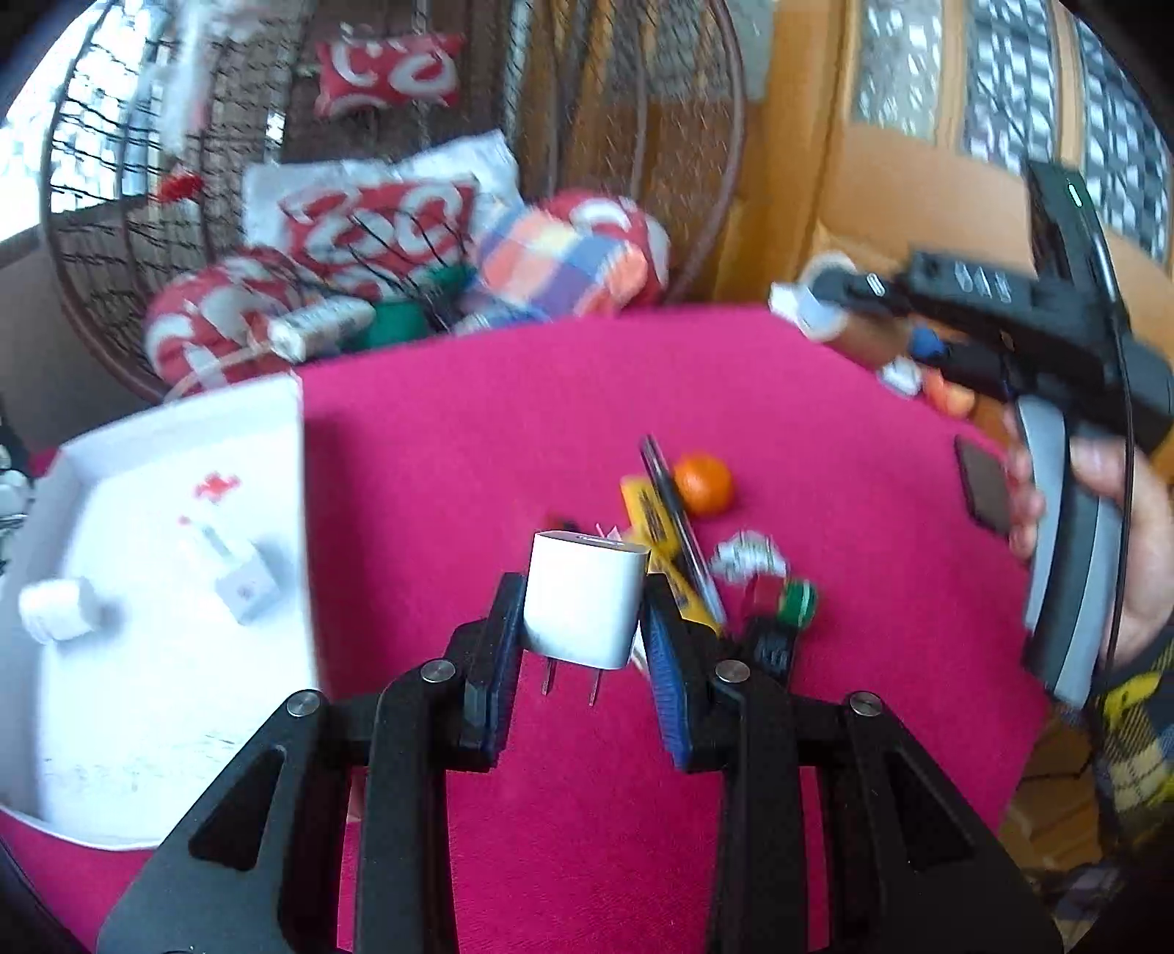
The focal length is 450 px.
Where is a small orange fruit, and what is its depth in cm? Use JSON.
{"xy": [703, 481], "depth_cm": 26.3}
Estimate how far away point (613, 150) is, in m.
0.693
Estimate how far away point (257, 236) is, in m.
0.569
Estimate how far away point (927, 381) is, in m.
0.450
